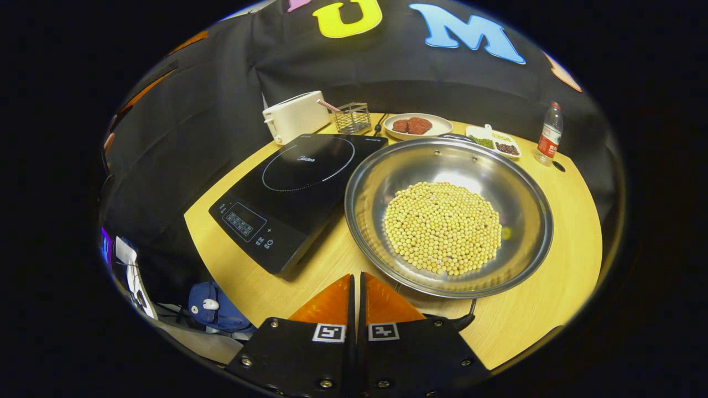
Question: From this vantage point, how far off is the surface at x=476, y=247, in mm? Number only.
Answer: 181

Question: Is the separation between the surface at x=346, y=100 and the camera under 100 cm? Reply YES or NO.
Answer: YES

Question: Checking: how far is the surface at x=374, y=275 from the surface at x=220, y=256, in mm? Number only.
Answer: 273

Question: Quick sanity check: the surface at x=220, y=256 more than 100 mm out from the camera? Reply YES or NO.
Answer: YES

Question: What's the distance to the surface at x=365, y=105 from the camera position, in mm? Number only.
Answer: 451

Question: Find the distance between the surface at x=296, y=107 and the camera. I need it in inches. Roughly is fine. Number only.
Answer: 18

